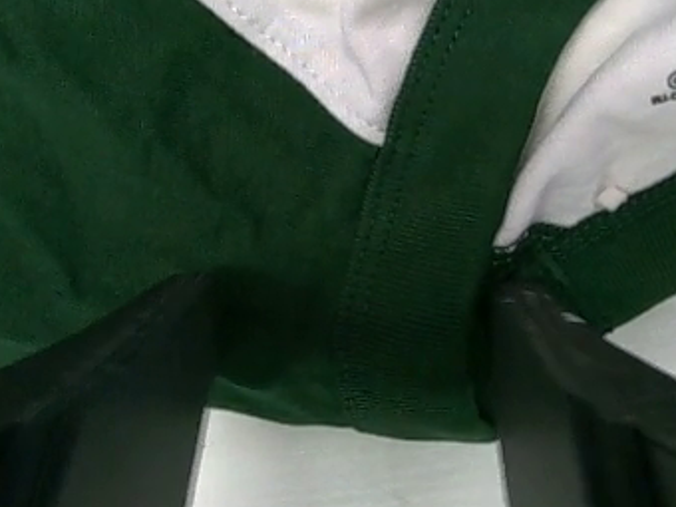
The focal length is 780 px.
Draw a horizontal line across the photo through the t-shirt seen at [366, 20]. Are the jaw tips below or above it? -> Below
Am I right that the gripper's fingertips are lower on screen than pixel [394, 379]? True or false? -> False
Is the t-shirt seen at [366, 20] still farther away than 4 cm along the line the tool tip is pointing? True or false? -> False
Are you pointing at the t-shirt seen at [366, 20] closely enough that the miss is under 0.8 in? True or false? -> False
